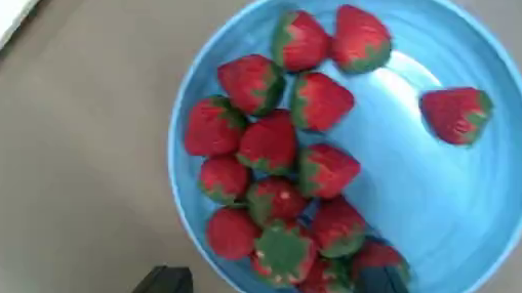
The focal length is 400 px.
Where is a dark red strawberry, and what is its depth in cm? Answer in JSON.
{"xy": [457, 112], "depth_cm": 19.4}
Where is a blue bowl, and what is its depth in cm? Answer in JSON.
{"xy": [450, 206], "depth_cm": 23.1}
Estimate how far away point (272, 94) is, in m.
0.210
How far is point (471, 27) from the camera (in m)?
0.189
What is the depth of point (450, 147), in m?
0.224
